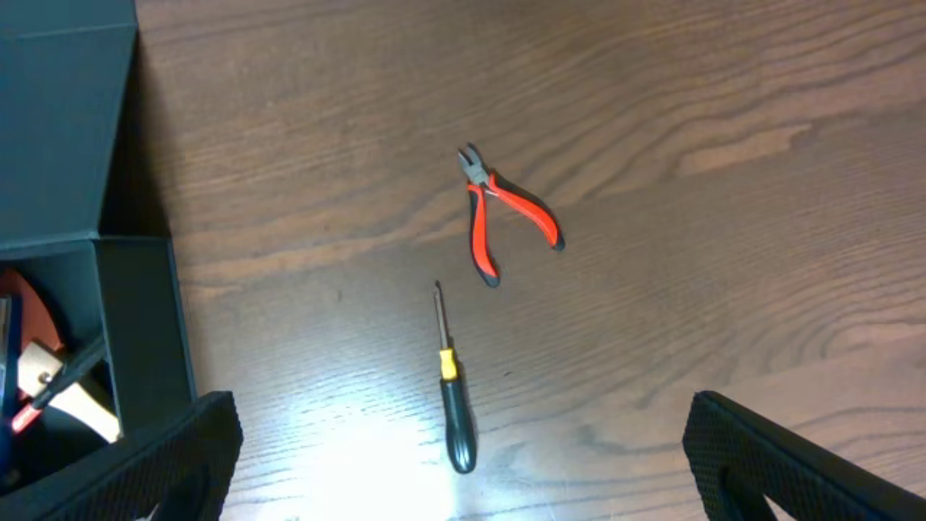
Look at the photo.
### Would the jaws have to travel up or down in the wrist-cam image to be aimed directly at the screwdriver located at column 460, row 431?
Down

### Along the gripper's pointing direction, how far is the fingertip plane from the red pliers located at column 486, row 183 in centimeters?
28.5 cm

### Left or right of the claw is the red pliers located at column 486, row 183?
Right

### Would the gripper still be short of the screwdriver located at column 460, row 431 after advancing 10 cm in the direction it points? Answer yes or no.
Yes

